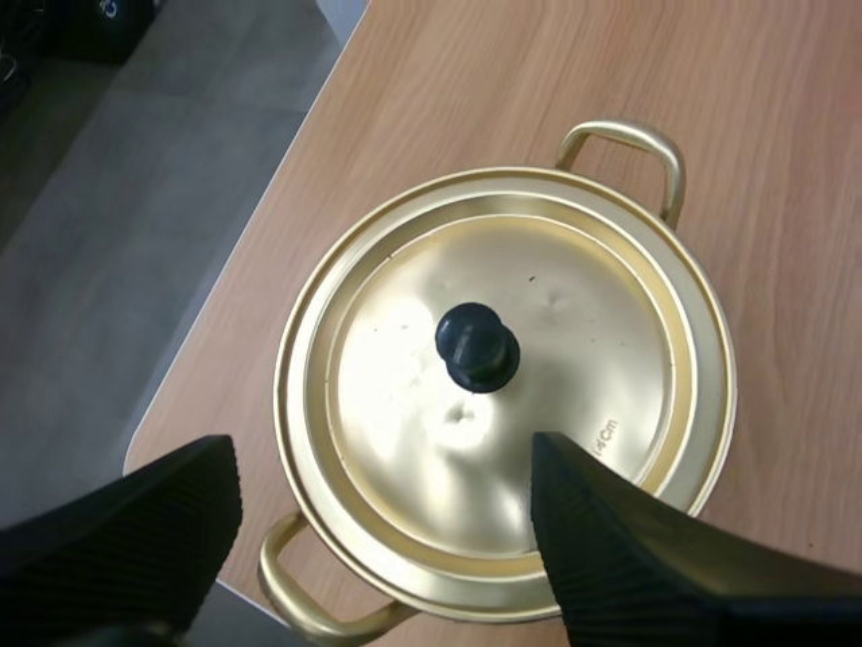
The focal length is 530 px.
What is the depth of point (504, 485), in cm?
18.0
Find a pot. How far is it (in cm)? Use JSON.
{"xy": [298, 405], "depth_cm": 20.8}
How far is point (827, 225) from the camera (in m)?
0.250
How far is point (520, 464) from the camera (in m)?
0.179
